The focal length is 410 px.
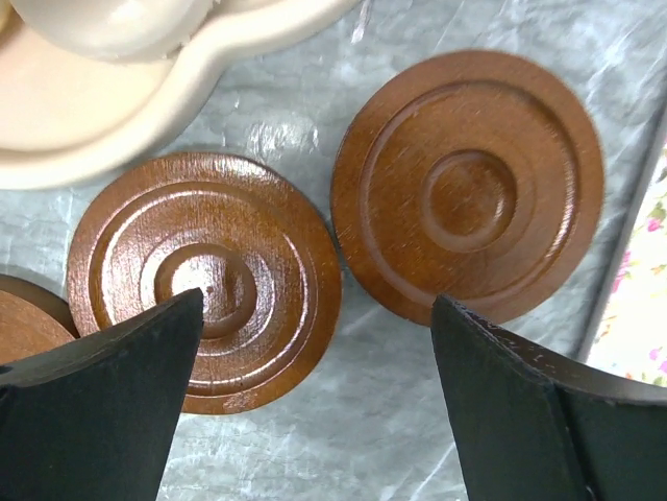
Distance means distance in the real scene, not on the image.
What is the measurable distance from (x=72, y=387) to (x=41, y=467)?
0.043 feet

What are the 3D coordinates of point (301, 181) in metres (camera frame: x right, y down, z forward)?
(-0.012, -0.029, 0.167)

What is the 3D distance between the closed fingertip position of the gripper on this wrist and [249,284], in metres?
0.033

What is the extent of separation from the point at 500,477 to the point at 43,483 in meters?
0.089

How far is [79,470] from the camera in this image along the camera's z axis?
79 millimetres

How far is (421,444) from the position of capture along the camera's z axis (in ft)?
0.636

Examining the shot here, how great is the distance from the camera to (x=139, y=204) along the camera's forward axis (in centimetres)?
15.8

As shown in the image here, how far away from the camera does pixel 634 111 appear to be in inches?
6.46

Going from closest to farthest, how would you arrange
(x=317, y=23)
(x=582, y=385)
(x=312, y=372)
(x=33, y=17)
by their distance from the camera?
(x=582, y=385) < (x=33, y=17) < (x=317, y=23) < (x=312, y=372)

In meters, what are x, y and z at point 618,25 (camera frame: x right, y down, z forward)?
(0.112, -0.089, 0.158)

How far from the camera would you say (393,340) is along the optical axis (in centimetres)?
18.2

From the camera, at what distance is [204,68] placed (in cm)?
14.2

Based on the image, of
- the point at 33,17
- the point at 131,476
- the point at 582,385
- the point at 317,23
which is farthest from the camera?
the point at 317,23

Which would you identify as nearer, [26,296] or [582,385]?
[582,385]

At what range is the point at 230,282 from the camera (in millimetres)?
166

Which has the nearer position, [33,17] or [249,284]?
[33,17]

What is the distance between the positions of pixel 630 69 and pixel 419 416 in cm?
17.1

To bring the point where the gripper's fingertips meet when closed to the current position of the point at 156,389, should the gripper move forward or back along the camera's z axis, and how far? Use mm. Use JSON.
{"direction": "back", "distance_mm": 37}

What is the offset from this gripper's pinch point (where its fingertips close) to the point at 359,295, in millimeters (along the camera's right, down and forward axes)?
(18, 1, 28)

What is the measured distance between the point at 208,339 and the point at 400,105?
121 millimetres

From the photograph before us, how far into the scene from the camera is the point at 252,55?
15.5 centimetres

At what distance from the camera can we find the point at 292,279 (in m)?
0.167

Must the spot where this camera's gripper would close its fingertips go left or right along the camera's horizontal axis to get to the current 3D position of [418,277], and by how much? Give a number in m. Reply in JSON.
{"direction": "right", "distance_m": 0.041}

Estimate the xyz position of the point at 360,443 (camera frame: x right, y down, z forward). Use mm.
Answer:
(13, 90, 193)

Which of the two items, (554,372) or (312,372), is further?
(312,372)

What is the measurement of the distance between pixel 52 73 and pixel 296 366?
0.478 ft

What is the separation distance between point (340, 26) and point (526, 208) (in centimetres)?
10.2
